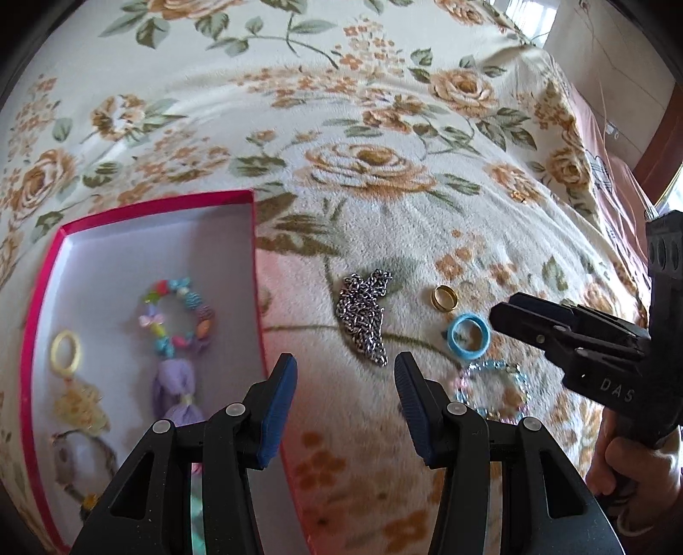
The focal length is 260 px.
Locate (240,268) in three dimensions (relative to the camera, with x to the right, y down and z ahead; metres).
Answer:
(-0.077, -0.017, 0.180)

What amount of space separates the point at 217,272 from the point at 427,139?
0.364m

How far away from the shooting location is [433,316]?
0.193m

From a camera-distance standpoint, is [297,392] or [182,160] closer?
[297,392]

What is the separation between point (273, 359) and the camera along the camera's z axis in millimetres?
157

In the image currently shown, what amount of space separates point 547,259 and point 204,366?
362mm

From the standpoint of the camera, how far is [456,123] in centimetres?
41.6

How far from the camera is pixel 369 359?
0.168 meters

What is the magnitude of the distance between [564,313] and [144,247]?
330 millimetres

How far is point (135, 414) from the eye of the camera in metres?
0.113

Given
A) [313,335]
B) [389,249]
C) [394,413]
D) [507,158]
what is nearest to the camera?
[394,413]

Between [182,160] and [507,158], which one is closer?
[182,160]

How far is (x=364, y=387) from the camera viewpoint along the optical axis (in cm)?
15.6

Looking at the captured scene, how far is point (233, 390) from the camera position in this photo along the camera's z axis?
5.44 inches

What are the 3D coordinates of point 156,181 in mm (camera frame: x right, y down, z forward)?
(-219, -129, 228)

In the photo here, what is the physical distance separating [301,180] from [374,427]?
0.229 meters

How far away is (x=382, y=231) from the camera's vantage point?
0.748ft

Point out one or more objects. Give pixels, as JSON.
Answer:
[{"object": "yellow ring", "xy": [65, 351]}, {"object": "pastel bead bracelet", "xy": [491, 393]}, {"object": "red-rimmed box", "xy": [255, 239]}, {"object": "gold ring", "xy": [444, 298]}, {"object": "blue ring", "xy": [468, 335]}, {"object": "colourful bead bracelet", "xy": [177, 316]}]
